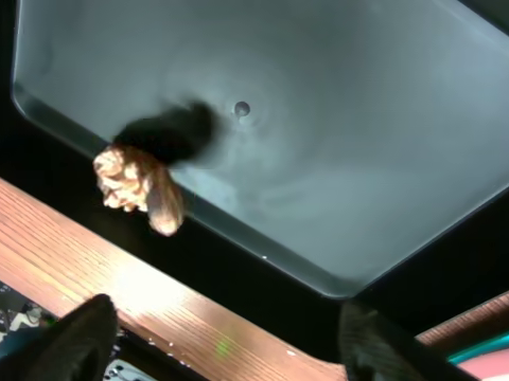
Is the shallow black tray at pixel (345, 126) positioned less than 0.07 metres from the arm's fingertips? Yes or no?
Answer:
No.
How far in front of the end effector tip, along its axis, is the brown food chunk at pixel (138, 189)?
Answer:
0.087 metres.
Q: lateral offset of the brown food chunk at pixel (138, 189) from the end effector's fingertips.
Answer:
Left: 0.046 metres.
